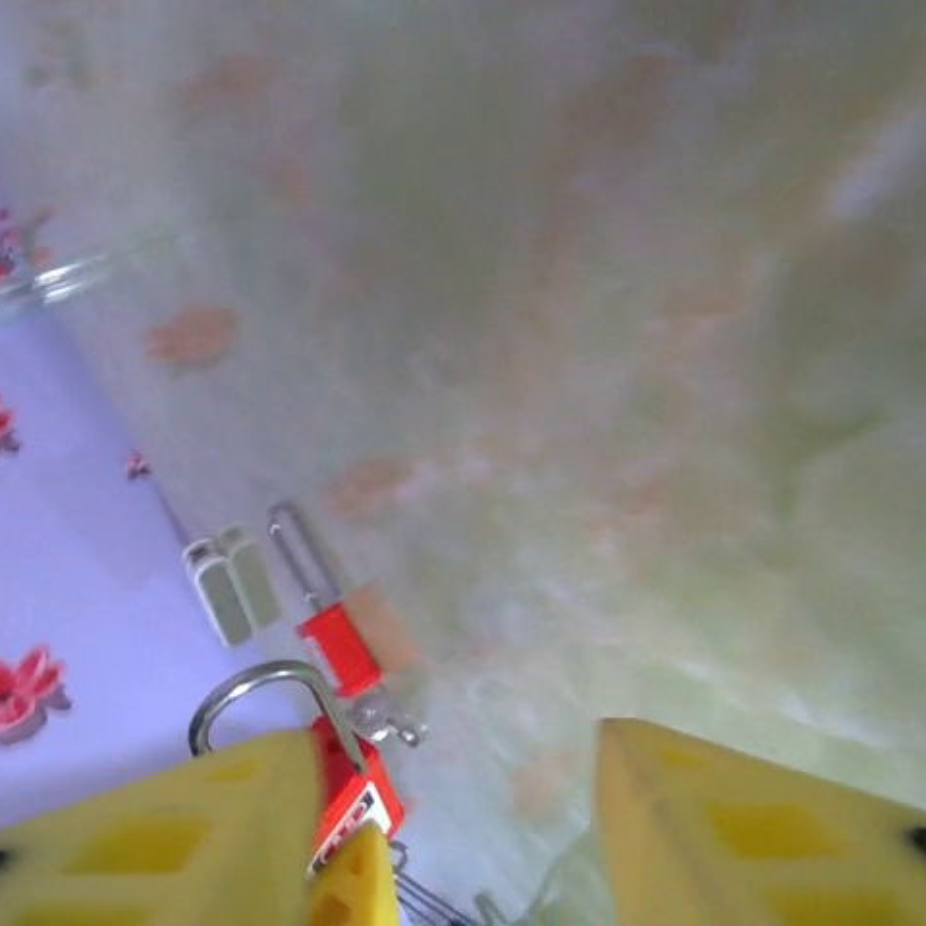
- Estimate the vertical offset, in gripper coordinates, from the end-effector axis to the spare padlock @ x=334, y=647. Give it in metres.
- down: 0.171 metres
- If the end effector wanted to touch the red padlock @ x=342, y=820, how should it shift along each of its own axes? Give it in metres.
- left: 0.027 metres, then down: 0.088 metres, then forward: 0.064 metres
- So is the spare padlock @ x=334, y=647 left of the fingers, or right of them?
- left
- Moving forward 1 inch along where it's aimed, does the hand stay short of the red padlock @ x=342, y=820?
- yes
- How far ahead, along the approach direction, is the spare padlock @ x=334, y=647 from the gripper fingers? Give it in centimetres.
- 23.7 centimetres
